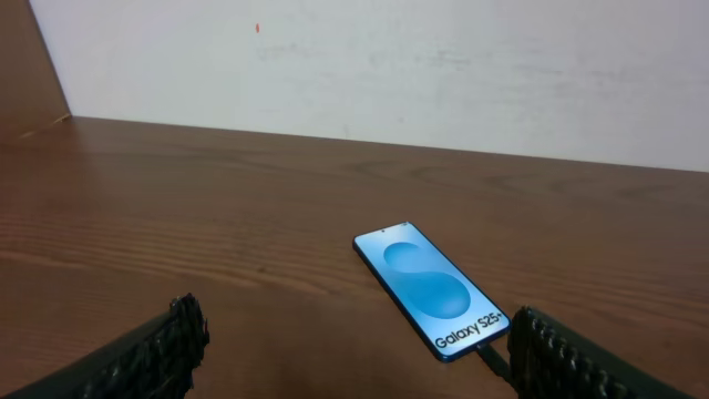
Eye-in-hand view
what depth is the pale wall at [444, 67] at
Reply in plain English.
Relative to the camera, the pale wall at [444, 67] sits at a depth of 21.6 in.
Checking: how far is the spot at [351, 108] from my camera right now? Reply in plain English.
The spot at [351, 108] lies at roughly 23.3 in from the camera.
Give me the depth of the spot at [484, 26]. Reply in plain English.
The spot at [484, 26] sits 20.2 in from the camera.
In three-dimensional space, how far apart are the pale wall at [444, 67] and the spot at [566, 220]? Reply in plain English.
The real-world distance between the pale wall at [444, 67] and the spot at [566, 220] is approximately 11.0 in.
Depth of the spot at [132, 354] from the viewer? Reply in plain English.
The spot at [132, 354] has a depth from the camera of 2.7 in.
